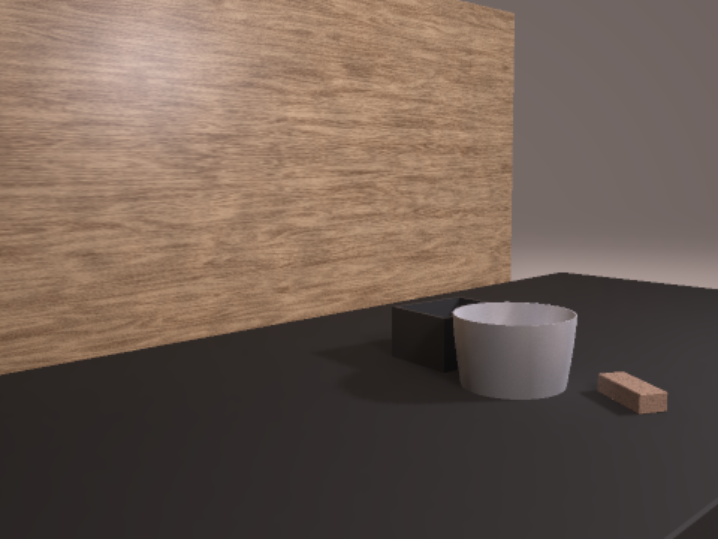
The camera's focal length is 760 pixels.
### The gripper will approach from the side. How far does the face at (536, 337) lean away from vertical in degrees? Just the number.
4

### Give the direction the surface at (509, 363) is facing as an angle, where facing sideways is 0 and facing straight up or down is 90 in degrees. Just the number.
7

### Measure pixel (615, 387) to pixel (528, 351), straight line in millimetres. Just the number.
81

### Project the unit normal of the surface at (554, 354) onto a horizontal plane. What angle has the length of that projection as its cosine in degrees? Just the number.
7

